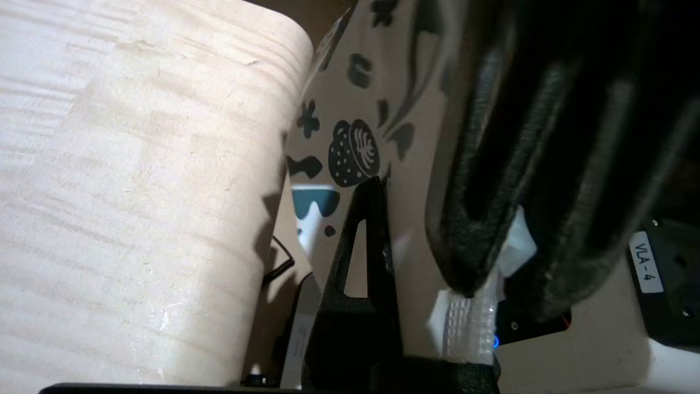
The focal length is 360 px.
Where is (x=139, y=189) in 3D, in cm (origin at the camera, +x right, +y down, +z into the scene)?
(-12.1, -0.8, 20.4)

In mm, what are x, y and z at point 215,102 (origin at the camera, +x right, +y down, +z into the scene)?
(-93, -70, 248)

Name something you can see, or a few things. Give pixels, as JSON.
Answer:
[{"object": "printed sheet", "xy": [354, 156]}]

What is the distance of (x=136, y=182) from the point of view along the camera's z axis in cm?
20.6

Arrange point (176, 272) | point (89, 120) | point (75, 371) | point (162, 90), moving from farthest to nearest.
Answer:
point (162, 90), point (89, 120), point (176, 272), point (75, 371)

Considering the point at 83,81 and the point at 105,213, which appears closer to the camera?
the point at 105,213

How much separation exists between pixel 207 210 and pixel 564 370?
0.888 ft

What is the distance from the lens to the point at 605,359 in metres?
0.227

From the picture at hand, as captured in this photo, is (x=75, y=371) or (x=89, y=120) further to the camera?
(x=89, y=120)

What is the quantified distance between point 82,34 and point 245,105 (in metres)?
0.117

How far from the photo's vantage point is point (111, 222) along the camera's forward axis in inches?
7.55

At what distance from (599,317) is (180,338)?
26.0 cm

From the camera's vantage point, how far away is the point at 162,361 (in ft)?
0.560

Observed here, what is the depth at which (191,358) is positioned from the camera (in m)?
0.177

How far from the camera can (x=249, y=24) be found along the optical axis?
293 mm

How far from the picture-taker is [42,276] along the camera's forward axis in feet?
0.563

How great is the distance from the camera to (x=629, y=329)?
0.710 ft

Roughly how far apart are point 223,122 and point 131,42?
9.0cm
